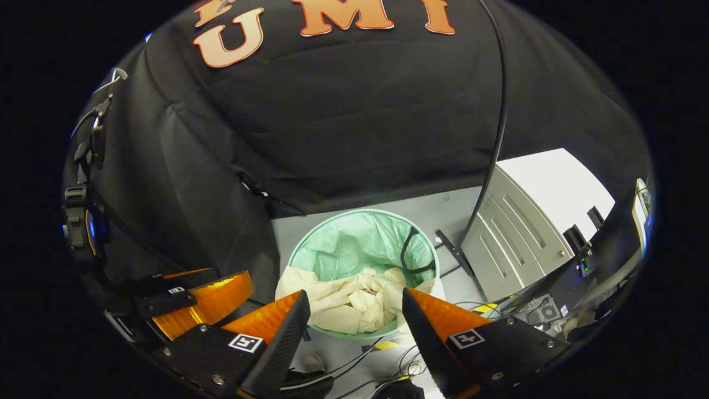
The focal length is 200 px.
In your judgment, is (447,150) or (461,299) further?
(447,150)

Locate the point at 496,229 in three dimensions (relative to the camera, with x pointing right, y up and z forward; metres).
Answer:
(0.535, -0.126, 0.599)

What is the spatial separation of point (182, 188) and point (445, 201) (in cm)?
141.1

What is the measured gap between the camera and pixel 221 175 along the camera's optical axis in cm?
84.8

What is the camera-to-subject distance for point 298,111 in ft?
2.454

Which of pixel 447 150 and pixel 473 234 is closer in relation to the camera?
pixel 473 234

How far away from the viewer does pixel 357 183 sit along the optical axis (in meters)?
1.089

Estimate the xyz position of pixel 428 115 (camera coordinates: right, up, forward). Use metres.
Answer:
(0.348, 0.450, 0.818)

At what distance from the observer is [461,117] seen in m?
0.827

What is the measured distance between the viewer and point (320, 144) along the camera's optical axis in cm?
88.5

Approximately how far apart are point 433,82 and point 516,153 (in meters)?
0.903

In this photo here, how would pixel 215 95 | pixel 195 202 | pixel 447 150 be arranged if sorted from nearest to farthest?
pixel 215 95 → pixel 195 202 → pixel 447 150

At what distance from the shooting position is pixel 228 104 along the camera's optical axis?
2.053ft

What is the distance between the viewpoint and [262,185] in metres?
0.984

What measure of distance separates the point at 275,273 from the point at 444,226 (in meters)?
1.040

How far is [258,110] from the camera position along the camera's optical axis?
0.698m

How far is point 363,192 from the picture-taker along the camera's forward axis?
3.756ft

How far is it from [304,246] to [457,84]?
1.008 m

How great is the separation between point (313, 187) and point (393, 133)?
0.527 meters

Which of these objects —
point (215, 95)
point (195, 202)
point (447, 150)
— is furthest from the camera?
point (447, 150)

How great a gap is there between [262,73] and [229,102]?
0.197 metres

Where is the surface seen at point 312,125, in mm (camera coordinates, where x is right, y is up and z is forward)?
(-184, 371, 810)
